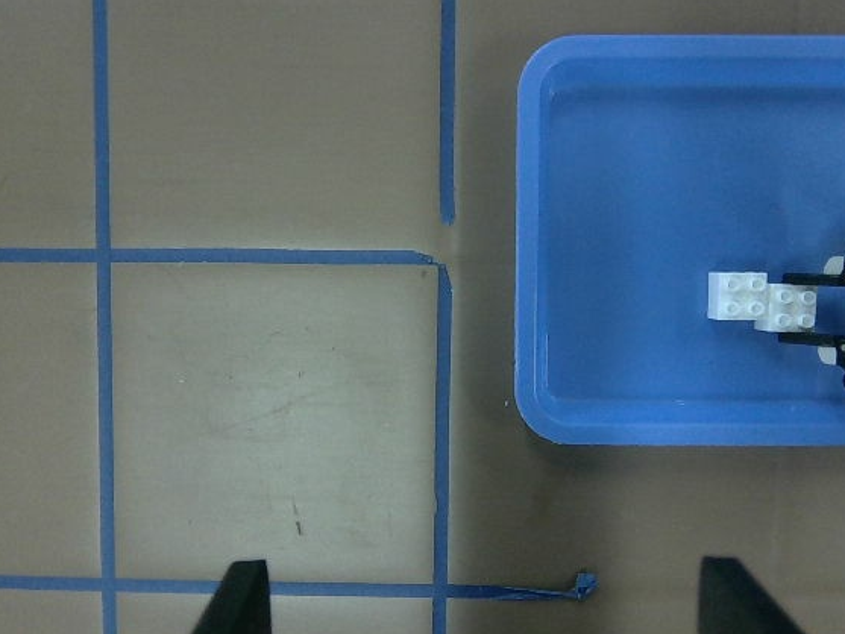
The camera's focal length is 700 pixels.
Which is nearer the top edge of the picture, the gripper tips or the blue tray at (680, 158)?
the blue tray at (680, 158)
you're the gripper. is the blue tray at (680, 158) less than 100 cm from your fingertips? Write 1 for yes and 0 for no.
1
